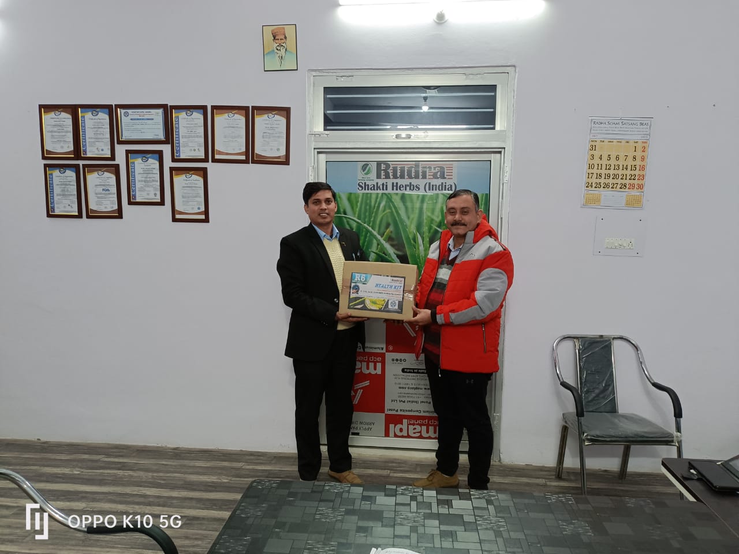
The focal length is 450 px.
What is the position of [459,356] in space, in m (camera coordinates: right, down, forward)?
(0.46, 0.40, 2.26)

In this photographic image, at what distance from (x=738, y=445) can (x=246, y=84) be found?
12.0ft

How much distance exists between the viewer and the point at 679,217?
256cm

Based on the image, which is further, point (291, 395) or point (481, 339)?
point (291, 395)

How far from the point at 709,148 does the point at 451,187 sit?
1.43 metres

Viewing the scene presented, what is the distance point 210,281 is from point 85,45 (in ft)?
5.38

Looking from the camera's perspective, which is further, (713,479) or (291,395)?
(291,395)

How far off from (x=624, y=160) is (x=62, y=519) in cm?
294

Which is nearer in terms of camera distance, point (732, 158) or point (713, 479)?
point (713, 479)

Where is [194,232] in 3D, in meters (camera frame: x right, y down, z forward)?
(-1.12, -0.28, 2.85)

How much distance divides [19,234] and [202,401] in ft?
5.38

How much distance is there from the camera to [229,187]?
110 inches

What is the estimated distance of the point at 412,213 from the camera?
2750mm

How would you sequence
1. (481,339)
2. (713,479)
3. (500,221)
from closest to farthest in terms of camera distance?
(713,479)
(481,339)
(500,221)

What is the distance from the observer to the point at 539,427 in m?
2.76

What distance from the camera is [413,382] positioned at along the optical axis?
2875 mm

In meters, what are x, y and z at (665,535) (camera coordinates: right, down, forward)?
(0.75, 0.66, 1.14)

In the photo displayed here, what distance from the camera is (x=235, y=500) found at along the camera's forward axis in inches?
94.0

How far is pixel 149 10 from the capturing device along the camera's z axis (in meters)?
2.71

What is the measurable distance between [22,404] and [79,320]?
0.74 meters

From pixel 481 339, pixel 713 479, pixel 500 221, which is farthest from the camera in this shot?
pixel 500 221

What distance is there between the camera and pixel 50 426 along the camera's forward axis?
121 inches

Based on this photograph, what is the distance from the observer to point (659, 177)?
100 inches
